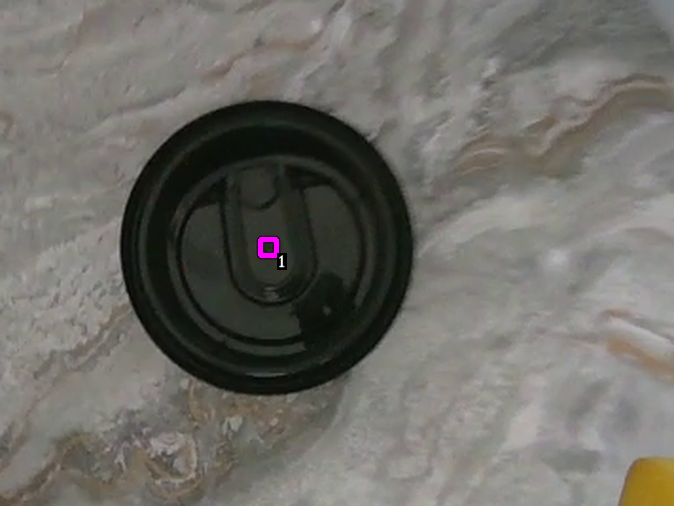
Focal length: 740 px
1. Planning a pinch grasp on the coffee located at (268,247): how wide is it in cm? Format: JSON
{"value_cm": 8.9}
